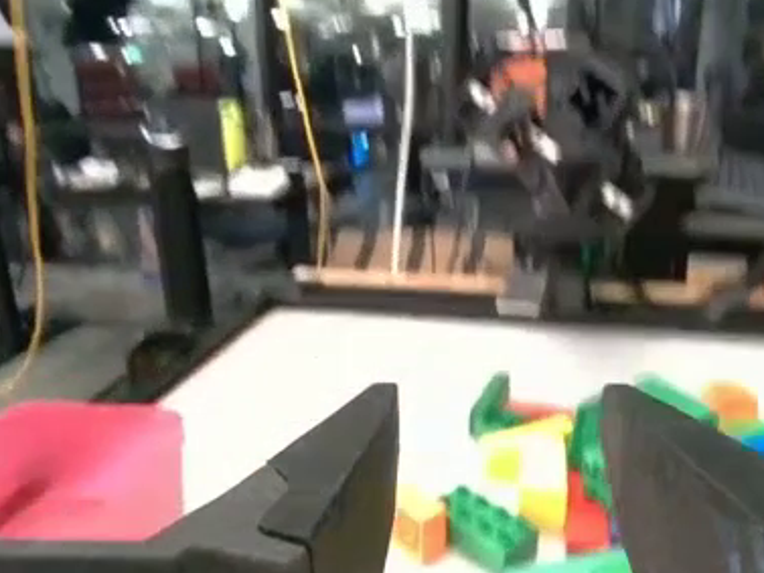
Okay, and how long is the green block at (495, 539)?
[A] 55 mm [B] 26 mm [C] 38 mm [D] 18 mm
[A]
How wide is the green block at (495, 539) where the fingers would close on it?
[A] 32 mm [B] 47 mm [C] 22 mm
[A]
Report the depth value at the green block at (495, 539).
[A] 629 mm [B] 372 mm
[B]
